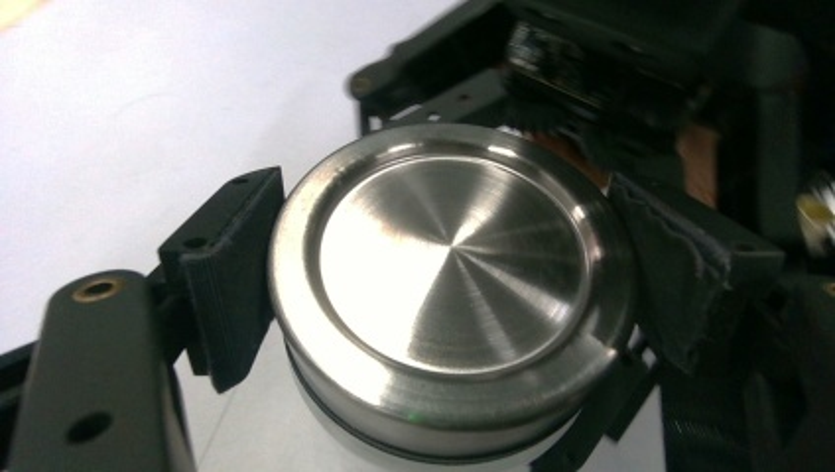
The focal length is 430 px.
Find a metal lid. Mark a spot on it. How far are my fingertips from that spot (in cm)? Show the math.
Where the fingertips would meet: pixel (436, 217), depth ≈ 10.8 cm
Metal lid: pixel (449, 268), depth ≈ 8.0 cm
Forward = object depth − fingertip depth = 8.0 − 10.8 = -2.8 cm
Right of the fingertips ≈ 0.1 cm
Down from the fingertips ≈ 1.1 cm
Total distance = √(forward² + right² + down²) = √((-2.8)² + 0.1² + 1.1²) = 3.0 cm
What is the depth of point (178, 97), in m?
0.308
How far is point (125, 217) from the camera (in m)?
0.249
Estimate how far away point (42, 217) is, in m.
0.245
